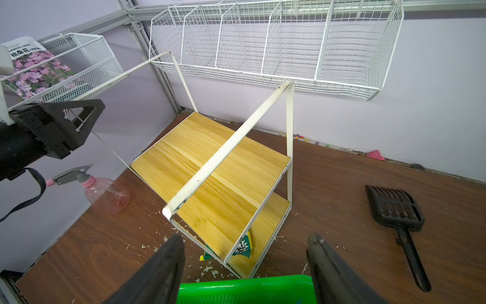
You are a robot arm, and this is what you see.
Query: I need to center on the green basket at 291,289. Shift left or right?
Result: right
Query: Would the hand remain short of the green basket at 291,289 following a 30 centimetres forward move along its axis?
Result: no
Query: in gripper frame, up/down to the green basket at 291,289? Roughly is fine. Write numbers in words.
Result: twenty-seven centimetres down
